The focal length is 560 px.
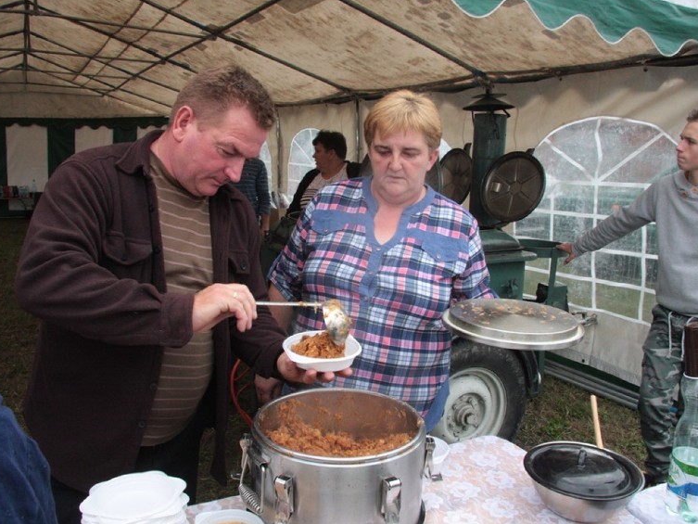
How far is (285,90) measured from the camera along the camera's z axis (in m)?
8.33

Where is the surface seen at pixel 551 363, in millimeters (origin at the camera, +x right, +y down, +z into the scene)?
(1962, 981, 5388)

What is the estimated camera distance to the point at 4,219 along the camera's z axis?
15376 mm

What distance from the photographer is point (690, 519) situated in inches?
58.3

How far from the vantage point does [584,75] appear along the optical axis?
4.64 meters

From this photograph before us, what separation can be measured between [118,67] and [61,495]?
9.93 m

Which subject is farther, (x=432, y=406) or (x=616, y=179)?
(x=616, y=179)

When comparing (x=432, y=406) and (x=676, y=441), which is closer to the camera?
(x=676, y=441)

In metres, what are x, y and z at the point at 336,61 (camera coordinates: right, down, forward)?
(-0.14, -2.25, 6.24)

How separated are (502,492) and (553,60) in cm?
392

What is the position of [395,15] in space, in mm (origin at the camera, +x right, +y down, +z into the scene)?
(374, -1987, 4480)

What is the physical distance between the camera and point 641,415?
3.42 meters

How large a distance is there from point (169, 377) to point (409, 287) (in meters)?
0.85

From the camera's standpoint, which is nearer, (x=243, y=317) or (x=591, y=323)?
(x=243, y=317)

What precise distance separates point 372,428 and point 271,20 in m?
4.93

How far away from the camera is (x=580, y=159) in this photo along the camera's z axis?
4.85m

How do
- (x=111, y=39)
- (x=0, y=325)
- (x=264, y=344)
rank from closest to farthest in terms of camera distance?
(x=264, y=344) < (x=0, y=325) < (x=111, y=39)

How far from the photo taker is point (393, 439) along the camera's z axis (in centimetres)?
147

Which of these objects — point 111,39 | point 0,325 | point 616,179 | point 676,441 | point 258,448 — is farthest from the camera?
point 111,39

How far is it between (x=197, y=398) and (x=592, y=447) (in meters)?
1.24

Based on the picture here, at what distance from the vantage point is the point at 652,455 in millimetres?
3368

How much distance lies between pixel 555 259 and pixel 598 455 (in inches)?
107

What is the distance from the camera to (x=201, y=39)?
22.3 ft
